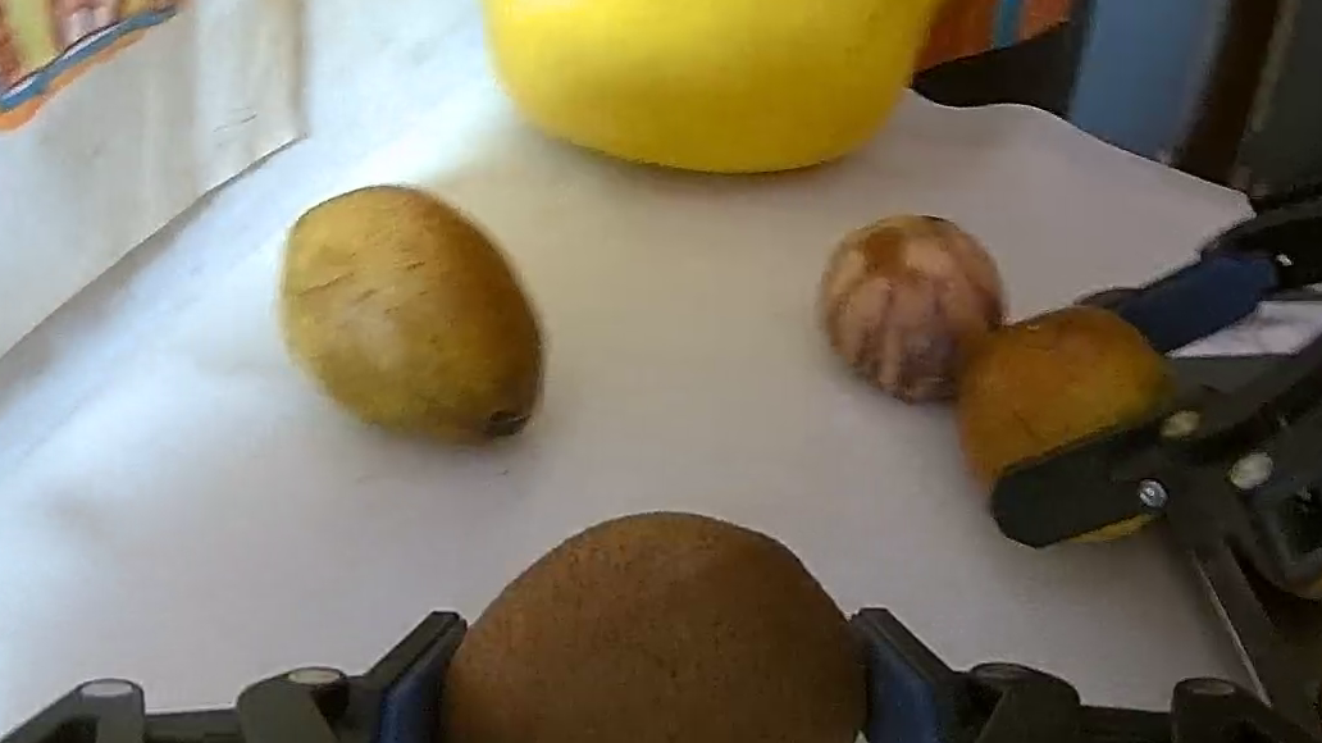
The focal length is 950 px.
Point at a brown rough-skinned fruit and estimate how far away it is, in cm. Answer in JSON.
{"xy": [650, 707], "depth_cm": 11.1}
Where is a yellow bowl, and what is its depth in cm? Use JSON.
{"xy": [671, 54], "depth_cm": 28.8}
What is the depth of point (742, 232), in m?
0.311
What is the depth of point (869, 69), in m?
0.309
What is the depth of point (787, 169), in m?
0.338
